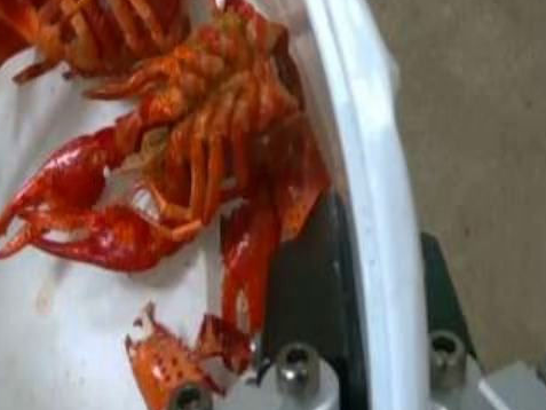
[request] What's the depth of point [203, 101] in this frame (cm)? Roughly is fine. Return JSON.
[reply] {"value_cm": 17}
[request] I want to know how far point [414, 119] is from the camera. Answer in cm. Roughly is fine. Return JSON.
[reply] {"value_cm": 70}
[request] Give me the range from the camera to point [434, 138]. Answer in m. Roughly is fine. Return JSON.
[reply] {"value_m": 0.69}
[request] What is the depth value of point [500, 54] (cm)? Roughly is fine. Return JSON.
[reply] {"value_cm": 65}
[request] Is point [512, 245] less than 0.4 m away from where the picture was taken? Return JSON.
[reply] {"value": false}
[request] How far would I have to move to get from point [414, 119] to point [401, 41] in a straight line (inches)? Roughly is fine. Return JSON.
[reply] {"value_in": 3}
